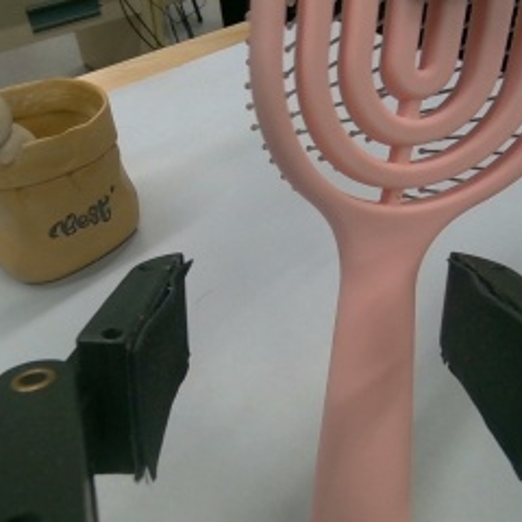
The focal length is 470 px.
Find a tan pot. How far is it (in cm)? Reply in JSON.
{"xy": [53, 201], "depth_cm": 21.9}
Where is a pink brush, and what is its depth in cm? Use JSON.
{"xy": [460, 109], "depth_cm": 9.5}
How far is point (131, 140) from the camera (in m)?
0.352
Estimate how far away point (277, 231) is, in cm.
27.4
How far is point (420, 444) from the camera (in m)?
0.184
